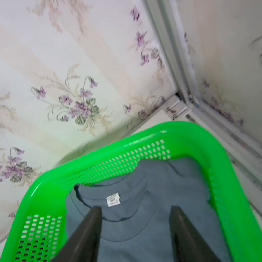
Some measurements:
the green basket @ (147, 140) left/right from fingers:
22 mm to the right
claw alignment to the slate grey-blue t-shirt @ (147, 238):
22 mm to the right and 142 mm down
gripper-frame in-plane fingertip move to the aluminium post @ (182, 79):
110 mm to the right and 35 mm up
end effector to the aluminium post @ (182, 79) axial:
284 mm
